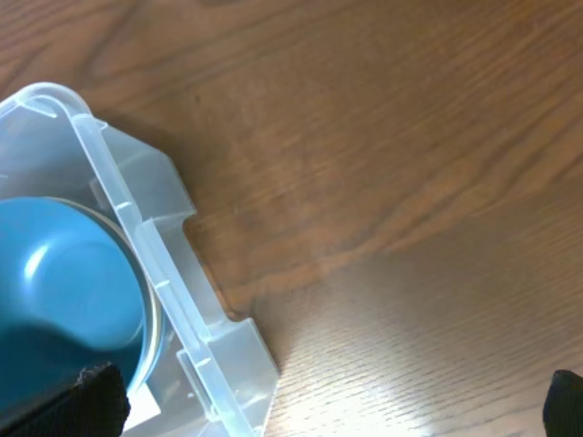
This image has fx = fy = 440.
- Are the jaws nearer the blue bowl at (37, 311) or the container at (37, 149)?
- the container
